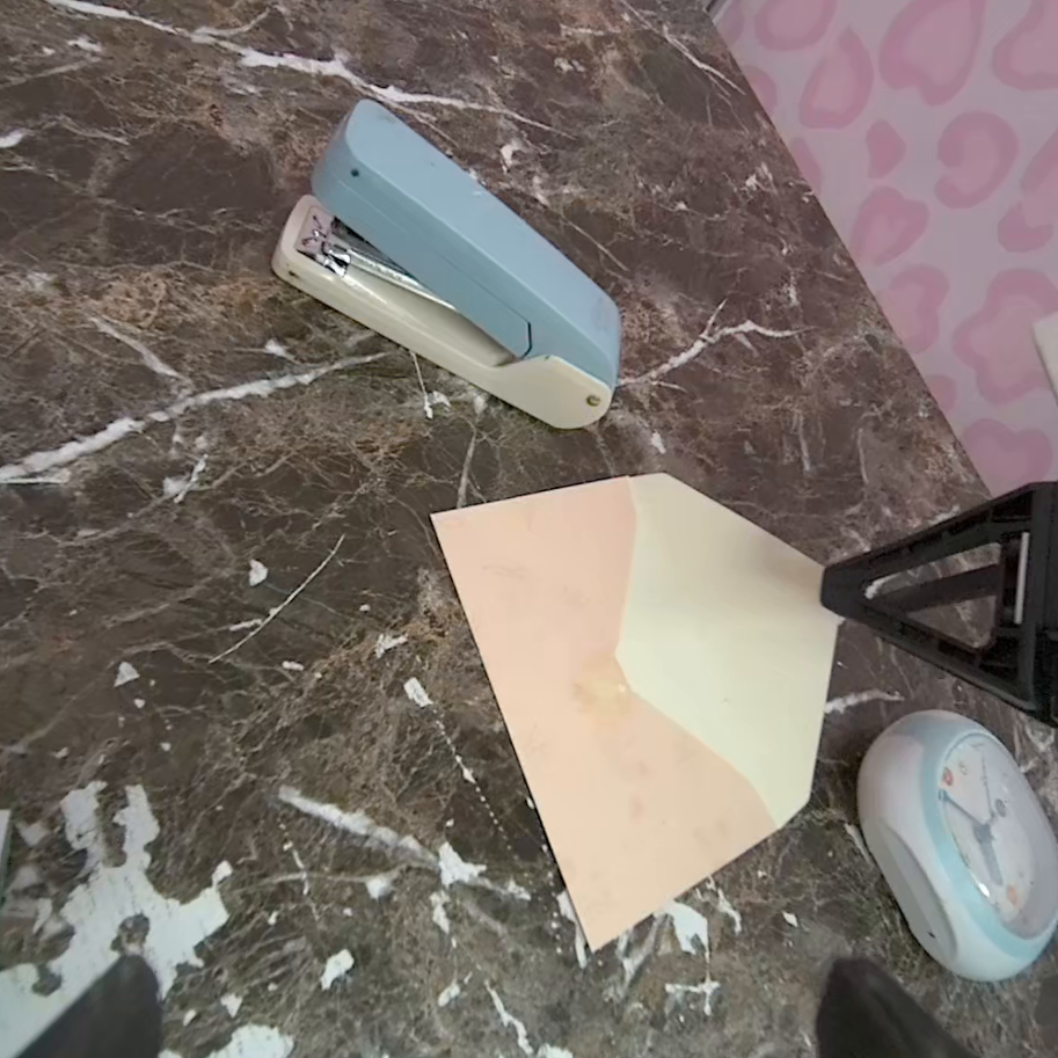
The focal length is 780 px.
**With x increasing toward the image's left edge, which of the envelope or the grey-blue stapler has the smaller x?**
The envelope

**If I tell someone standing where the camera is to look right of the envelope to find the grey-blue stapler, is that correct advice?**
No

